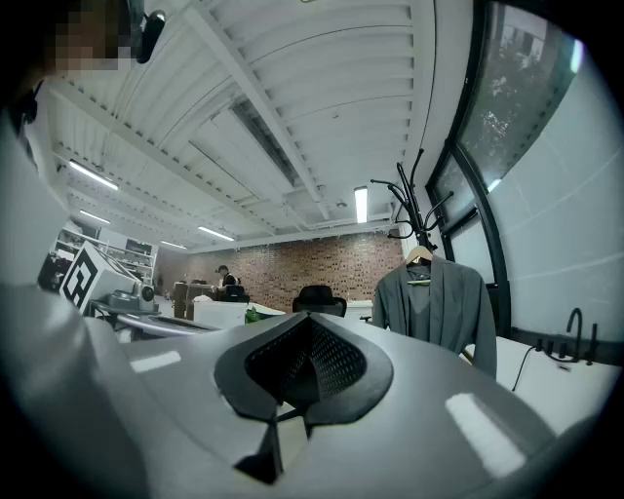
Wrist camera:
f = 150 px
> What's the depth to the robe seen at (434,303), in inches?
about 14.5 in
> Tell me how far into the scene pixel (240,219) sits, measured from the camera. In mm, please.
about 3785 mm
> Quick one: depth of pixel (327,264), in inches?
about 143.7 in
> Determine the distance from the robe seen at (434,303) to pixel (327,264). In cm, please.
about 329.7 cm
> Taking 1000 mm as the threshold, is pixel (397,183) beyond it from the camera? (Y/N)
Y
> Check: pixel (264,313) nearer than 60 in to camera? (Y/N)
N
